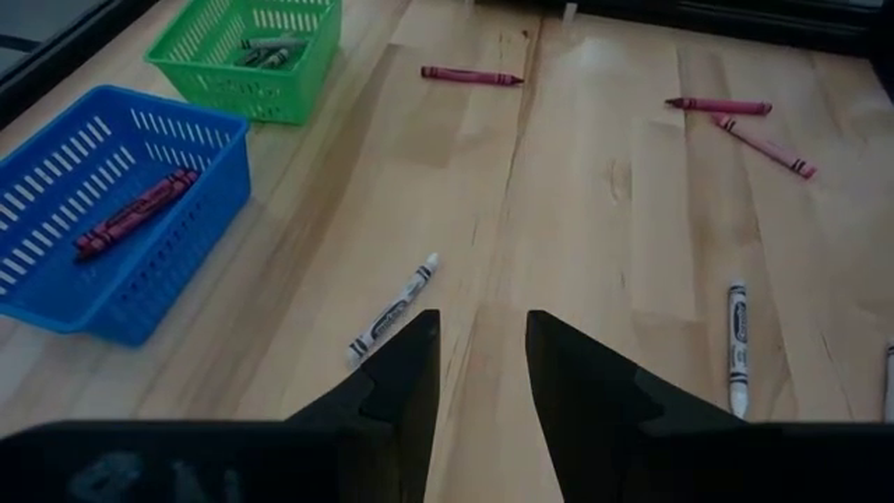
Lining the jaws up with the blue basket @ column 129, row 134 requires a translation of 23.2 centimetres to the left and 2.8 centimetres up.
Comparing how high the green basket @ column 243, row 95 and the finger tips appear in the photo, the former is higher.
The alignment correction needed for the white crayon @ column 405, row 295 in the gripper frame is 3.7 centimetres to the left and 6.0 centimetres down.
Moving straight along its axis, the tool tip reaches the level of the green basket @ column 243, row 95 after 25.9 centimetres.
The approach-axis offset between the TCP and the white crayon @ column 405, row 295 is 15.2 centimetres.
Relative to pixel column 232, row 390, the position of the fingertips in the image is higher.
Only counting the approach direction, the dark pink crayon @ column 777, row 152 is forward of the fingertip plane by 27.4 centimetres.
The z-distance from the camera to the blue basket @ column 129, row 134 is 30.8 centimetres.
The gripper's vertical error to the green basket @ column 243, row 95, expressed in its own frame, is 5.3 centimetres up.
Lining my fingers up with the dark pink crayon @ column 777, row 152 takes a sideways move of 25.4 centimetres to the right.
